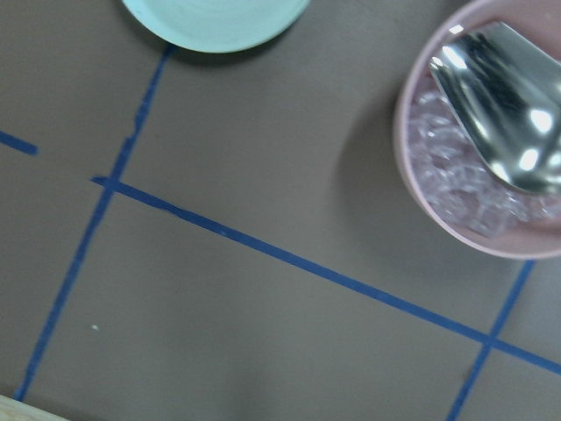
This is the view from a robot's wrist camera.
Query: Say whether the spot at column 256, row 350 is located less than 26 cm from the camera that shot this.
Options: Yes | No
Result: No
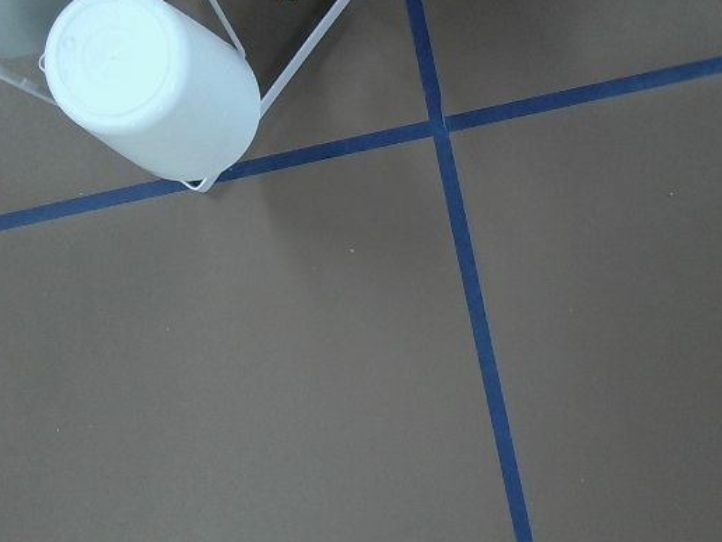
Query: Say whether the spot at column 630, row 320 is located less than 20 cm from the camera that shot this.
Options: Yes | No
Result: No
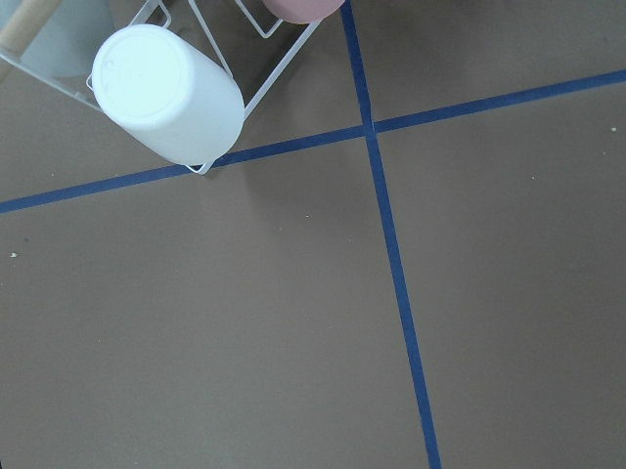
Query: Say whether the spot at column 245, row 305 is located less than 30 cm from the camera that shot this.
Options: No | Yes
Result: No
